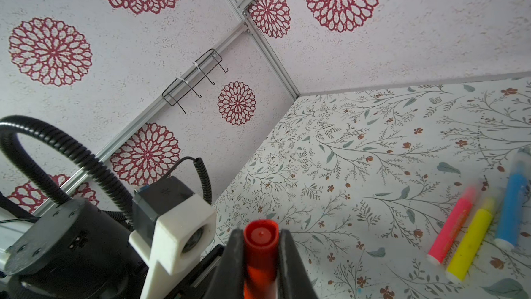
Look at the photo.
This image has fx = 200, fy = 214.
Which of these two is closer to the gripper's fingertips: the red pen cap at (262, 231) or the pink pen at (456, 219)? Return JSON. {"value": "red pen cap"}
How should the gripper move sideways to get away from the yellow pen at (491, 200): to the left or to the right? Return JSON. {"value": "left"}
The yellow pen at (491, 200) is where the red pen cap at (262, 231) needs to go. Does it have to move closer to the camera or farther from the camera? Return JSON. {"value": "farther"}
